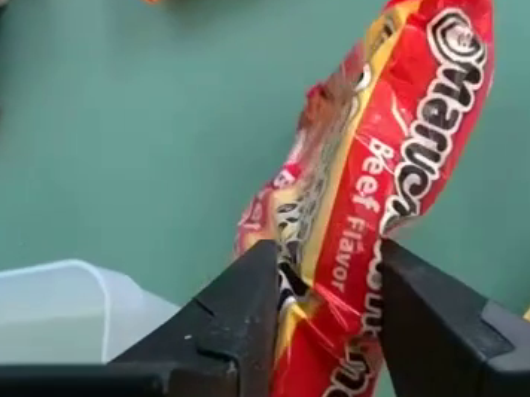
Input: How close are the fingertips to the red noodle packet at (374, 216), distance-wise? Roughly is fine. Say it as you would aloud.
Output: two centimetres
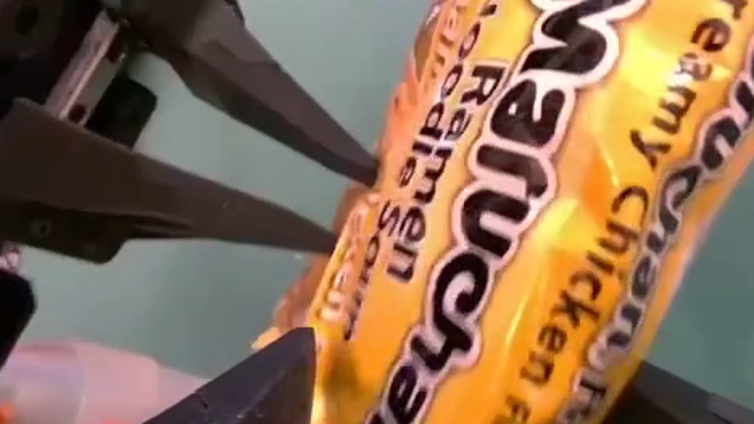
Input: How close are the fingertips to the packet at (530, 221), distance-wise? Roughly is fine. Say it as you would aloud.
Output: five centimetres
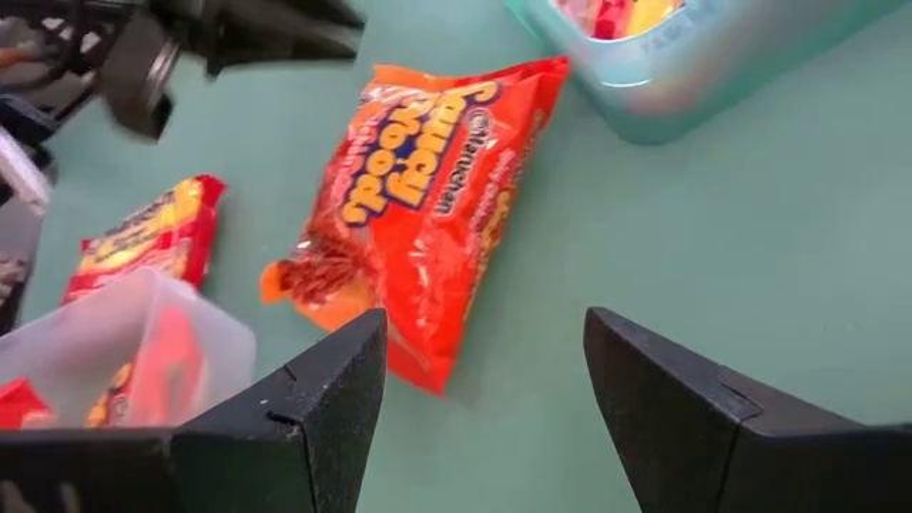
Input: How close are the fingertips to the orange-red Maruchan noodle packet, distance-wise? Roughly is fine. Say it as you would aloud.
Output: ten centimetres
